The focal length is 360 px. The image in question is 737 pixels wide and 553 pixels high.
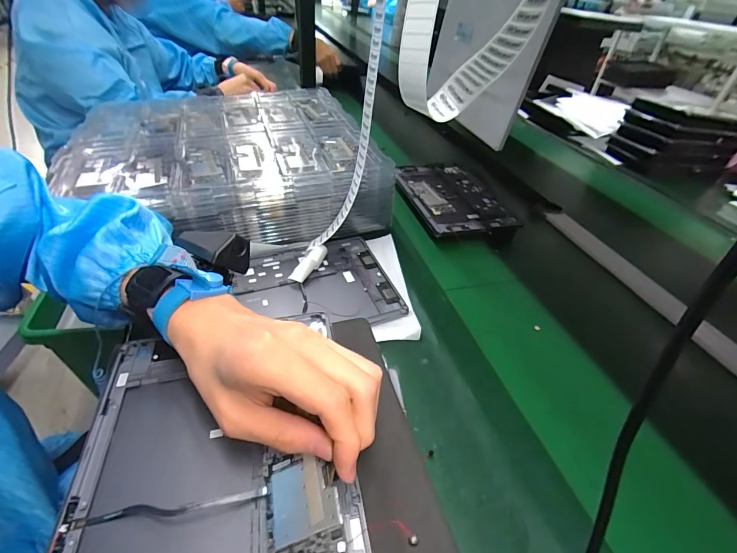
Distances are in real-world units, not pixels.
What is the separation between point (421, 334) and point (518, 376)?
4.76 inches

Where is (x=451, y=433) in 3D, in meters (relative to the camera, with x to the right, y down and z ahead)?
(0.080, 0.151, 0.344)

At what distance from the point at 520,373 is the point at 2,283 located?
50.3 centimetres

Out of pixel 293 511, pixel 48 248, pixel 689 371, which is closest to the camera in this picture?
pixel 293 511

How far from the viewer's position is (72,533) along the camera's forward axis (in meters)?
0.197

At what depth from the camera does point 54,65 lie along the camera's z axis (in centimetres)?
68.0

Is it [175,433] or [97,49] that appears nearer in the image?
[175,433]

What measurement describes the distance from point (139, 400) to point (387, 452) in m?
0.182

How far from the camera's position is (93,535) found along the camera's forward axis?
7.88 inches

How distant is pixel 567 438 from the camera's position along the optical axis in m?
0.361

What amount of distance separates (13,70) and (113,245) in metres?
0.782

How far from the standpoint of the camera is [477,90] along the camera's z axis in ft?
1.221

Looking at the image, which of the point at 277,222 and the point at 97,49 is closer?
the point at 277,222

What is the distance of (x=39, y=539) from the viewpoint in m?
0.304

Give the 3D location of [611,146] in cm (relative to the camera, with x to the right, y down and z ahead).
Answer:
(65.3, -34.9, 96.1)

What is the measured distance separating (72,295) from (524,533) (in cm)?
40.6

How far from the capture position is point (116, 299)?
28.4cm

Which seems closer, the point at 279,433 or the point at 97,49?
the point at 279,433

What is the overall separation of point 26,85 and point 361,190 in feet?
2.605

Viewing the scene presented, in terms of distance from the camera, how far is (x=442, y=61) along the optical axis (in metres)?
0.903

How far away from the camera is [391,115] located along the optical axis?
133.5 centimetres

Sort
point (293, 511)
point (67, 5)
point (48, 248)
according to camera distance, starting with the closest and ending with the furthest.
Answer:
point (293, 511) < point (48, 248) < point (67, 5)

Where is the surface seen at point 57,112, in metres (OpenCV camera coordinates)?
(-0.667, -0.352, 0.767)
